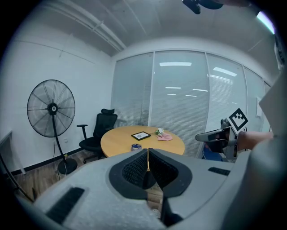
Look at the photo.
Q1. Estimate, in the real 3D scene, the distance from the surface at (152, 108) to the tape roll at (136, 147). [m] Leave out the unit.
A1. 0.91

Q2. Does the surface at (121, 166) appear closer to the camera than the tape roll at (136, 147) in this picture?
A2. Yes

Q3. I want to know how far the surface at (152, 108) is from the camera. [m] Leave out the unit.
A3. 1.32

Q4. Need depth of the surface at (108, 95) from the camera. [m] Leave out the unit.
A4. 1.66

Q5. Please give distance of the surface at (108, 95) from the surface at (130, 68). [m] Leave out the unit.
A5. 0.93

